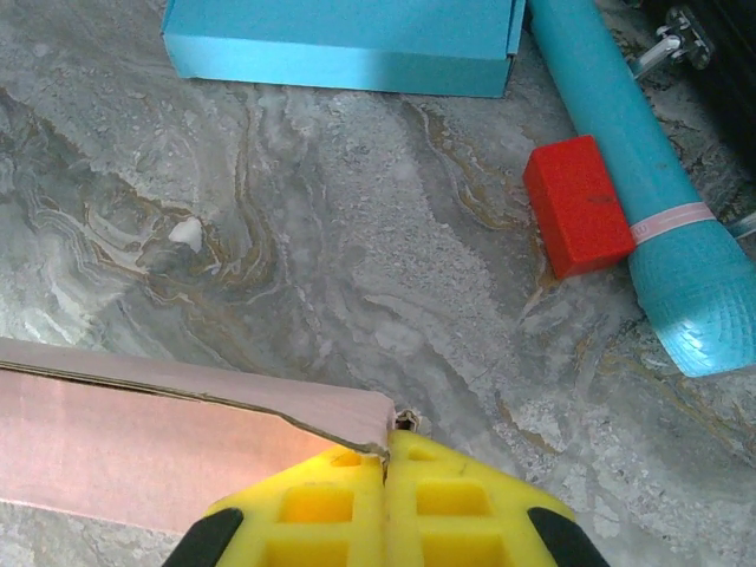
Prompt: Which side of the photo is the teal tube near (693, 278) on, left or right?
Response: right

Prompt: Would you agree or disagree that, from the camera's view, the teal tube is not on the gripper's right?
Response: disagree

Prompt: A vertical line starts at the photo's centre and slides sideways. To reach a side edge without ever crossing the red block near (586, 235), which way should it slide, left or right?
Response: left

